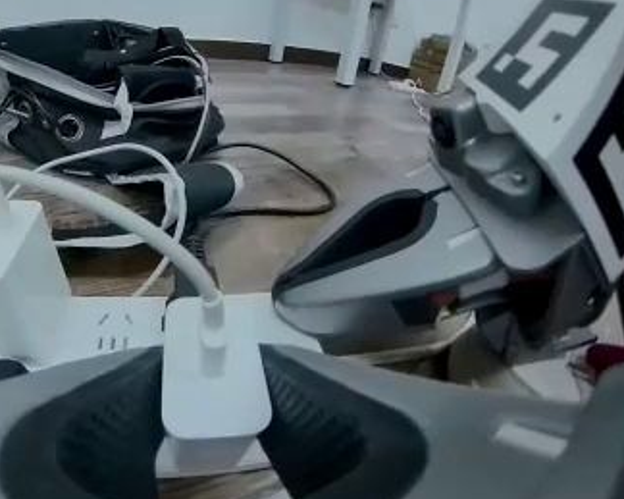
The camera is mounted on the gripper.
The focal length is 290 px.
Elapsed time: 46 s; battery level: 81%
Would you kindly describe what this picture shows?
A gripper with dark padded fingers is around a white plug-in charger at a power strip, with another grey gripper-like device bearing a black-and-white marker, a black bag and some cables on a wood-look floor behind it.
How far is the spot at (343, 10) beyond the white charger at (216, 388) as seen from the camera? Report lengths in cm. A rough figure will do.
129
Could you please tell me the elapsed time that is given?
46 s
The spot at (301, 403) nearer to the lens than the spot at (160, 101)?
Yes.
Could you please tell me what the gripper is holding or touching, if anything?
A white charger with a cable
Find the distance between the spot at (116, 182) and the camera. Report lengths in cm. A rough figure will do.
24
